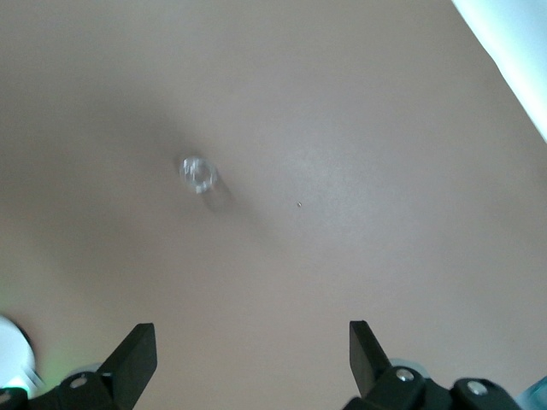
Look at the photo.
<question>how far away is the spot at (x=504, y=179) from the camera in this shot
A rough figure will do. Reply in plain English.</question>
<answer>About 58 cm from the camera.</answer>
<question>Depth to the spot at (x=11, y=132), please. A rough figure will do. Reply in plain English.</question>
<answer>The spot at (x=11, y=132) sits about 56 cm away.</answer>
<question>Let me know the depth of the spot at (x=212, y=133). A rough figure will do. Reply in plain English.</question>
<answer>57 cm from the camera.</answer>
<question>Depth estimate for the spot at (x=303, y=231), please. A rough figure will do. Reply in plain English.</question>
<answer>Depth: 59 cm.</answer>
<question>Tell me the distance from the camera to the spot at (x=391, y=157). A rough figure will do. Reply in plain English.</question>
<answer>Roughly 57 cm.</answer>
<question>Estimate the distance from the camera to the spot at (x=161, y=51). A rough figure will do. Reply in plain English.</question>
<answer>55 cm from the camera.</answer>
<question>Find the real distance, not the image one, between the spot at (x=11, y=132) and the spot at (x=161, y=51). A rough figure will do. Reply in plain English.</question>
<answer>It comes to 30 cm.</answer>
